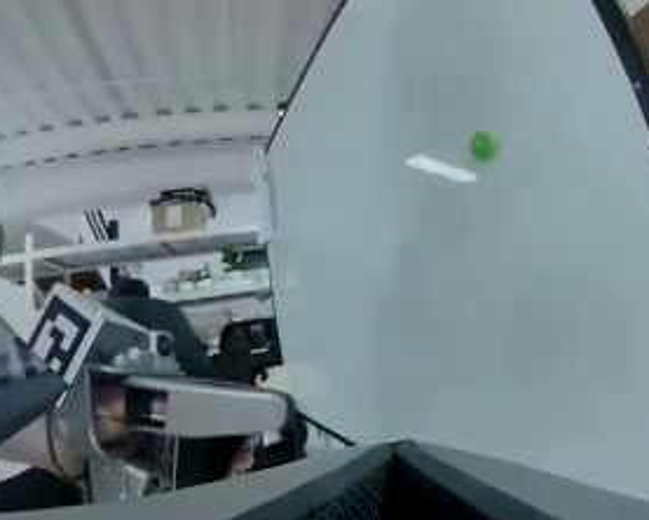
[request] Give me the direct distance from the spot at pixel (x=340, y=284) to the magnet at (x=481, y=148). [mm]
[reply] approximately 452 mm
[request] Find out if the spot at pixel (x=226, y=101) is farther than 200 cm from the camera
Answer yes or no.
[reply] yes
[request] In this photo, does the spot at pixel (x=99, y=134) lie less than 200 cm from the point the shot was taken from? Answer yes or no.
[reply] no
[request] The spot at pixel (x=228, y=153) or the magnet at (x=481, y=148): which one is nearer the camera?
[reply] the magnet at (x=481, y=148)
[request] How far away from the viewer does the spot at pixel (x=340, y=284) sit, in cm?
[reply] approximately 75.1 cm
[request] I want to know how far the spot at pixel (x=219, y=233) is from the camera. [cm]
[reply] approximately 283.7 cm
